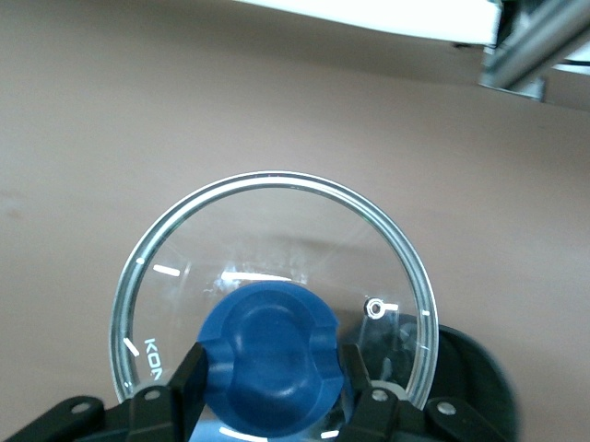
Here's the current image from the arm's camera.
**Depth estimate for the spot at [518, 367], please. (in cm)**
Roughly 38.0 cm.

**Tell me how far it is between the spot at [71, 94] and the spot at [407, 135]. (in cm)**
About 37.3 cm apart.

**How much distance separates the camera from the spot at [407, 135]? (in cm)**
Approximately 39.2 cm.

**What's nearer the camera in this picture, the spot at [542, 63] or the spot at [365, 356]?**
The spot at [365, 356] sits closer.

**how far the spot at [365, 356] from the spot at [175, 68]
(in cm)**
~35.6 cm

